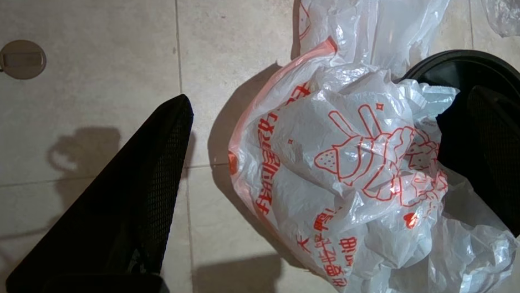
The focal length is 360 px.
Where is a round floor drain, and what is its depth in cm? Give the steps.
Location: (23, 59)
Edge pixels: (19, 79), (26, 40)
Size in the image = sqrt((26 - 19)**2 + (79 - 40)**2) = 40 px
Actual size ~ 5.9 cm
Distance from the camera = focal length * actual size / size in the image = 360 * 5.9 / 40 = 53.1 cm
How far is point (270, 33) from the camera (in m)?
0.646
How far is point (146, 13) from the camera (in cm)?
58.3
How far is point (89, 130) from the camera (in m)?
0.552
